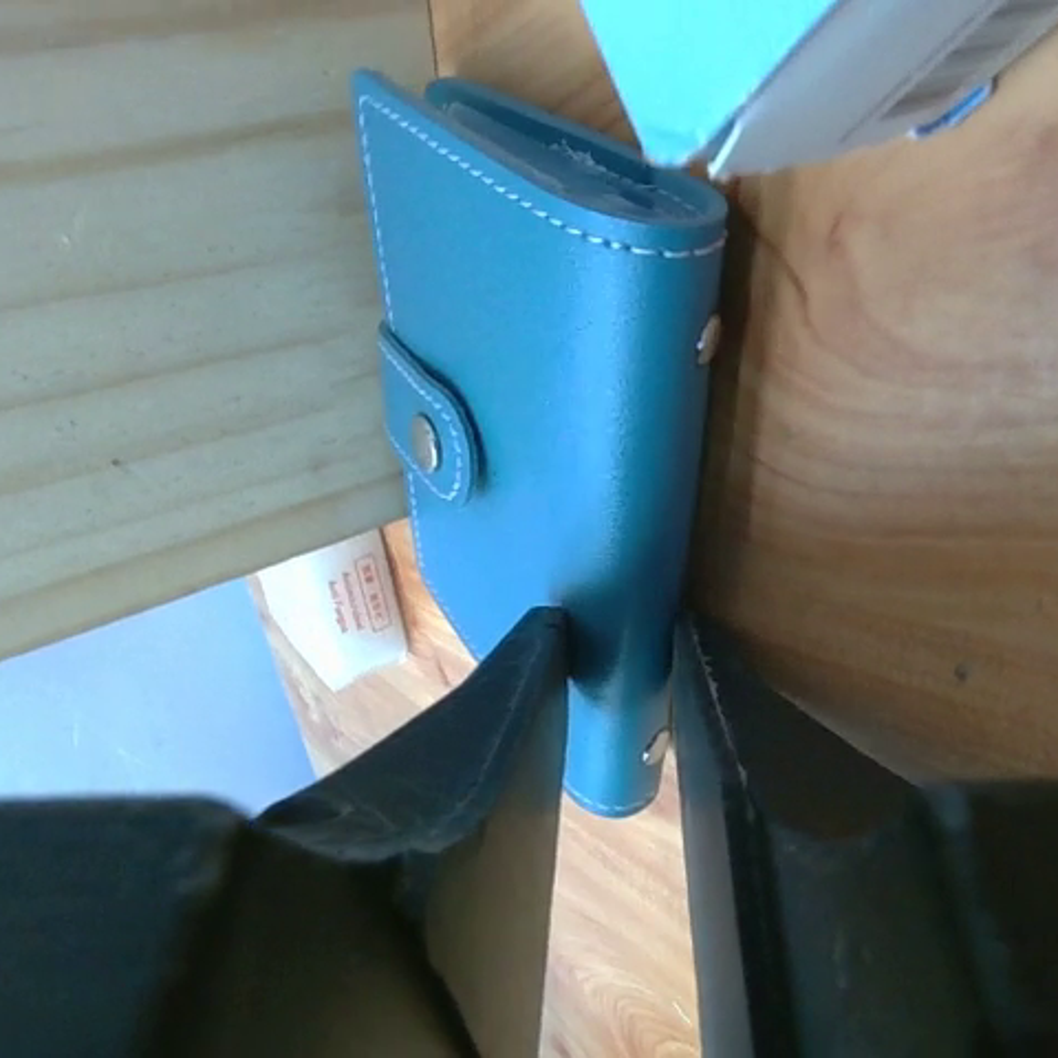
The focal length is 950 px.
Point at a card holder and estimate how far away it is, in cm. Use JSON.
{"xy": [543, 241], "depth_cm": 10.8}
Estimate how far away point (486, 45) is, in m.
0.14
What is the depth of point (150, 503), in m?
0.16
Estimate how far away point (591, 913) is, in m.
0.24
